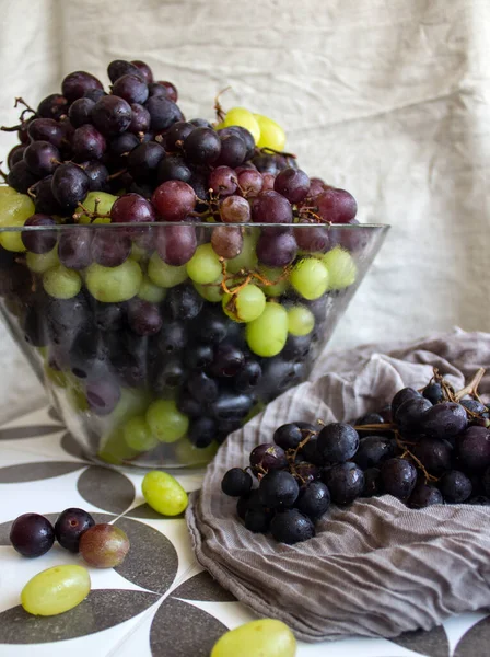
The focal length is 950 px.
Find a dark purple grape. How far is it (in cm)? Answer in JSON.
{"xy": [444, 421], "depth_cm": 38.1}
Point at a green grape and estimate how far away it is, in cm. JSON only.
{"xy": [56, 590], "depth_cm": 33.3}
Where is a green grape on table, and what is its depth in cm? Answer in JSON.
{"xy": [257, 641], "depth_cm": 30.3}
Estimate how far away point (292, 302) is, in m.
0.44
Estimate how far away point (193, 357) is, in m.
0.43
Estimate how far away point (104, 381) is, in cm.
44.2
